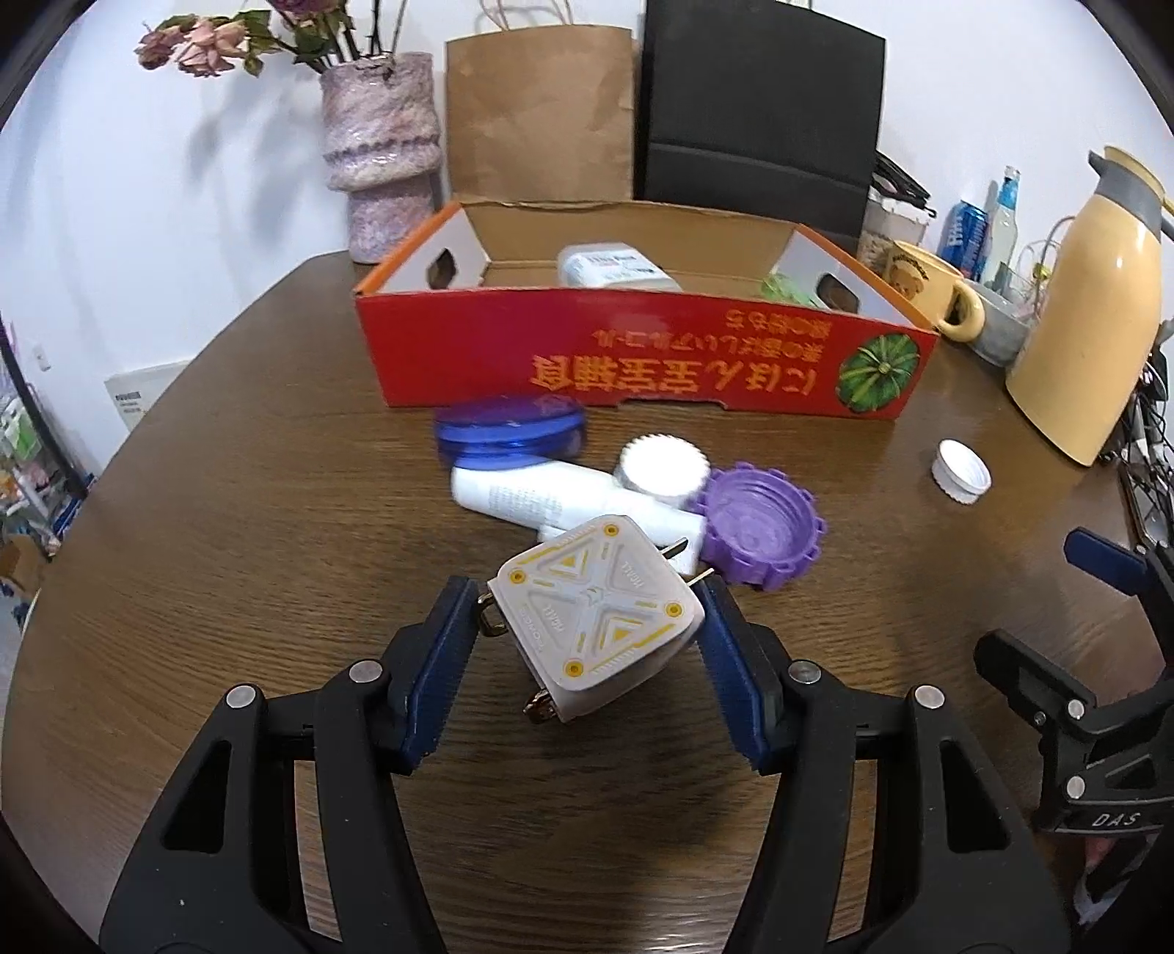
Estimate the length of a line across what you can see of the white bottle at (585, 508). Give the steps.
Actual size: about 9.6 cm
Edges: (450, 474), (704, 538)
Size in the image = sqrt((704 - 450)^2 + (538 - 474)^2) = 262 px
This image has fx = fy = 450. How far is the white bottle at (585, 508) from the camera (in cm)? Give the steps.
Depth = focal length * actual size / size in the image = 450 * 9.6 / 262 = 16.5 cm
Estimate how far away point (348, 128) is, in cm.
30.1
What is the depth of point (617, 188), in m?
0.41
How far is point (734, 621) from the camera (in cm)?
9.0
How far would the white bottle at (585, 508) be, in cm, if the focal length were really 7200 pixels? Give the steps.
Depth = focal length * actual size / size in the image = 7200 * 9.6 / 262 = 263.8 cm
